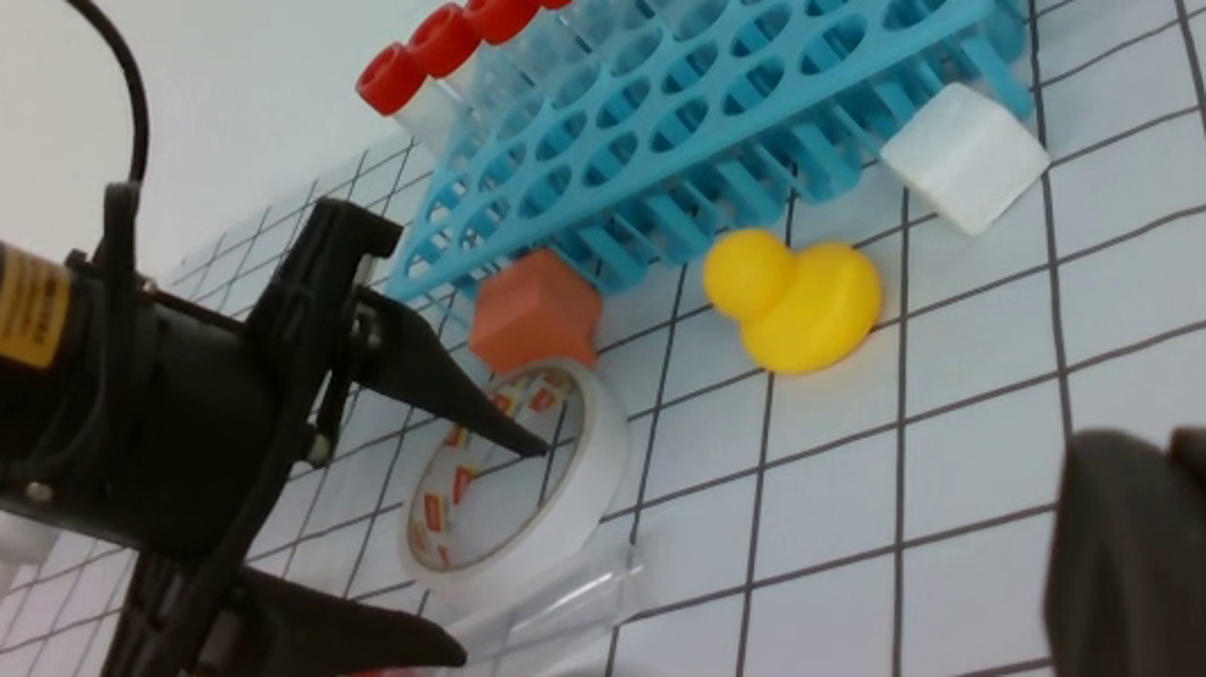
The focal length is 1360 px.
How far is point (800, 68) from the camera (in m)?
0.430
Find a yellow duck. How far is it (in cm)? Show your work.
Pixel: (802, 305)
Edges: (708, 293), (875, 318)
Apparent size = sqrt((875 - 708)^2 + (318 - 293)^2) = 169 px
True size ≈ 4.9 cm
Depth = focal length * true size / apparent size = 1360 * 4.9 / 169 = 39.4 cm
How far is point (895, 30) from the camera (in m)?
0.420
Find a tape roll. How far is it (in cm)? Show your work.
Pixel: (491, 520)
Edges: (420, 584), (611, 392)
Apparent size = sqrt((611 - 420)^2 + (584 - 392)^2) = 271 px
True size ≈ 8.4 cm
Depth = focal length * true size / apparent size = 1360 * 8.4 / 271 = 42.2 cm
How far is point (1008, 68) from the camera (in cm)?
41.3
